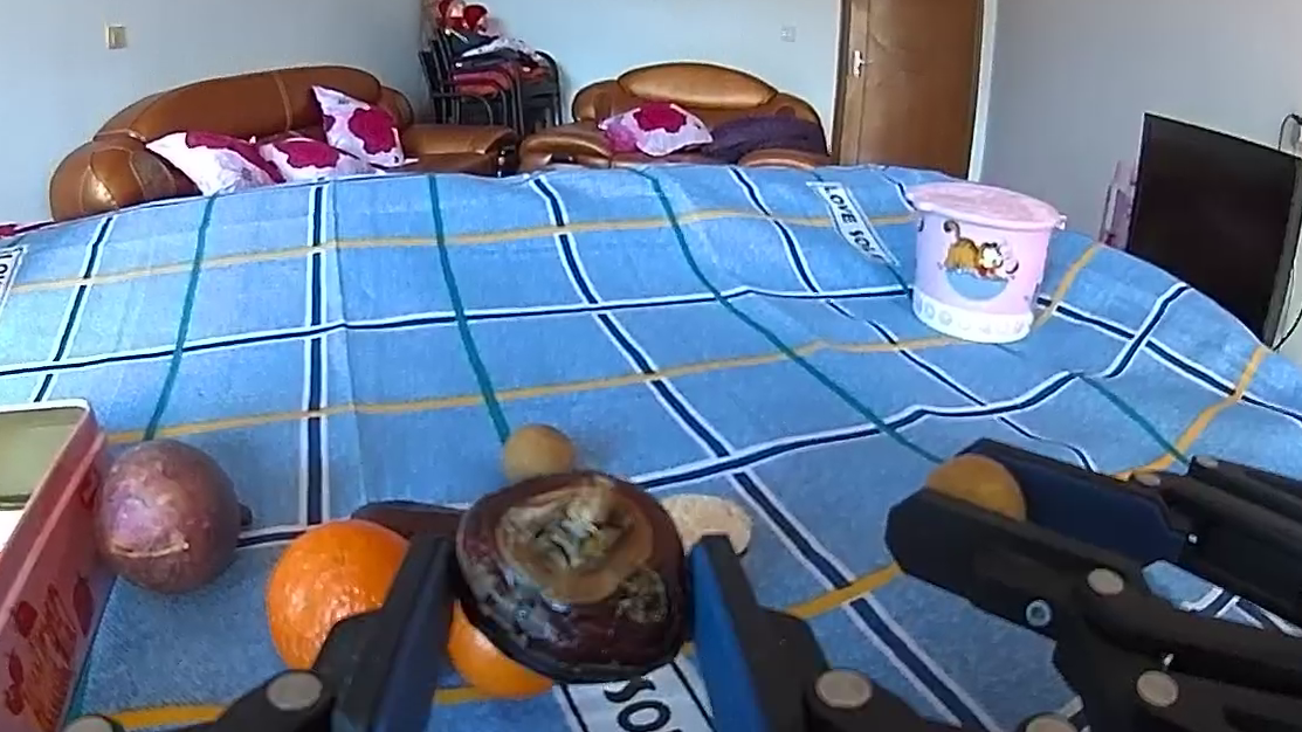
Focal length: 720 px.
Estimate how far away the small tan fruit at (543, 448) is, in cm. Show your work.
Real size ≈ 2.6 cm
Edge pixels: (502, 457), (573, 443)
Size in pixels = √((573 − 502)² + (457 − 443)²) = 72 px
Depth = focal length × real size ÷ size in pixels = 720 × 2.6 ÷ 72 = 26.0 cm
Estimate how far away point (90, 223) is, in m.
0.41
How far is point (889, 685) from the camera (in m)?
0.17
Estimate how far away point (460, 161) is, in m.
3.16
